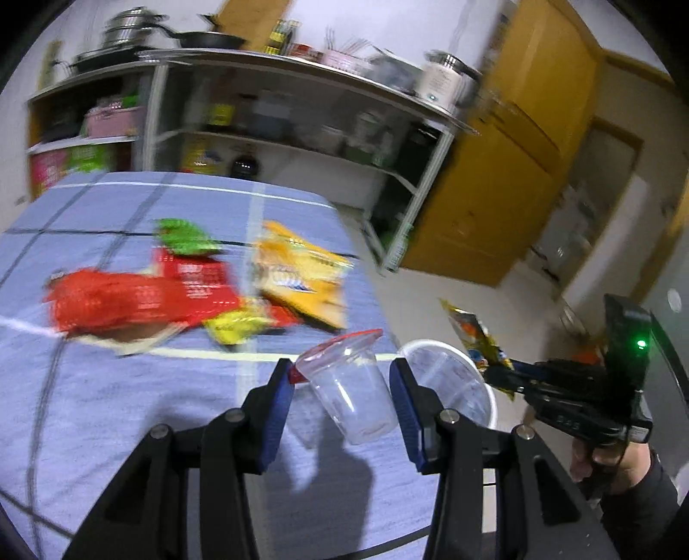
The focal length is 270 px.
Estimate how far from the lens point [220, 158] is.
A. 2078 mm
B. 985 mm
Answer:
B
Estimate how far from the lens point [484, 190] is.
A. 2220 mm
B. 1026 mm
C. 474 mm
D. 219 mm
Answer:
B
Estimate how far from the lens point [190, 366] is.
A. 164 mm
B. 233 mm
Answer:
A
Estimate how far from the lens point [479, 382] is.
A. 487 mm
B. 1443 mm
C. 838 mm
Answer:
A
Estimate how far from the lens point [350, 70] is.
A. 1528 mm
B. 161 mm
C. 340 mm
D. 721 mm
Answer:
D
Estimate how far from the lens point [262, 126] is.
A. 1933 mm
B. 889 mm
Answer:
B
